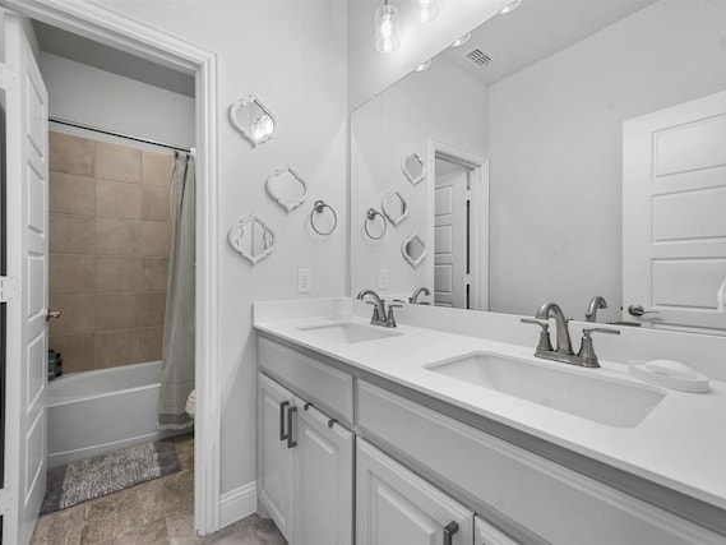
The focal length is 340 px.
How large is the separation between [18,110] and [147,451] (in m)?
1.84

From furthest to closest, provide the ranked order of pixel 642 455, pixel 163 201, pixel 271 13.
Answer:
pixel 163 201, pixel 271 13, pixel 642 455

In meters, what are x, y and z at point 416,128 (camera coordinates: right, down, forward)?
(0.23, -0.63, 1.50)

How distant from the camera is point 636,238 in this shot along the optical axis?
0.88 m

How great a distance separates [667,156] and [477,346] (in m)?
0.67

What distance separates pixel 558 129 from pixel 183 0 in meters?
1.50

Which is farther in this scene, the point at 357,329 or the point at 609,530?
the point at 357,329

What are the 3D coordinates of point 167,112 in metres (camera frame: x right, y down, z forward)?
(-1.52, -1.24, 2.57)

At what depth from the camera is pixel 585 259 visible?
38.7 inches

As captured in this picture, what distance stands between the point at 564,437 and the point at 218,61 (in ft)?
5.66

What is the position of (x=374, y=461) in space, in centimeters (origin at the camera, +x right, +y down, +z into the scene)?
(3, 47, 85)

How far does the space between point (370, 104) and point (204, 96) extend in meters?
0.77

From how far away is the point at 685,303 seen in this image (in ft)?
2.70

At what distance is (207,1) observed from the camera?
1.41 m

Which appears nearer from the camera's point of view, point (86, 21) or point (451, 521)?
point (451, 521)

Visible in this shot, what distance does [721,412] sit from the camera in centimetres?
61

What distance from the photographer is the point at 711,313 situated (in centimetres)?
80

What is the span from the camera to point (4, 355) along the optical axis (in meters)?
1.13

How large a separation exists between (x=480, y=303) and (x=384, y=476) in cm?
69

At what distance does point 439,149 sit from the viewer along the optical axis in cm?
138

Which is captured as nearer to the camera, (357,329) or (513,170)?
(513,170)

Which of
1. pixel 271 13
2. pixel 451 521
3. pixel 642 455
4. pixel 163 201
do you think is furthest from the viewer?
pixel 163 201

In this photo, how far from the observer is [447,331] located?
4.41ft
